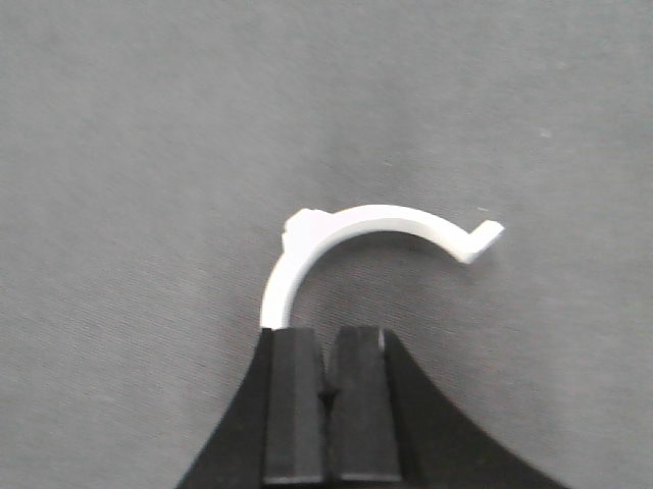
1. Depth estimate for point column 27, row 93, please. (in meters) Roughly is fine. Return JSON.
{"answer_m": 0.33}
2. In this picture, how far from the camera is point column 417, row 410, in meters? Roughly is fine. Return JSON.
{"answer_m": 0.08}
3. How far is point column 301, row 86 from point column 580, row 218, in meters? Roughly is fine. Return JSON.
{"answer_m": 0.18}
4. Please tell me the depth of point column 301, row 92 as seen from the camera. (in meters) Roughly is fine. Return JSON.
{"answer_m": 0.31}
5. Report the depth value at point column 580, row 218. (in meters) Roughly is fine. Return JSON.
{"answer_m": 0.27}
6. Does the gap between the lens and point column 186, row 85 exceed 0.14 m? Return JSON.
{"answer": true}
7. Compute the depth of point column 269, row 180 in camera coordinates. (in meters) Roughly is fine. Return JSON.
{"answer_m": 0.29}
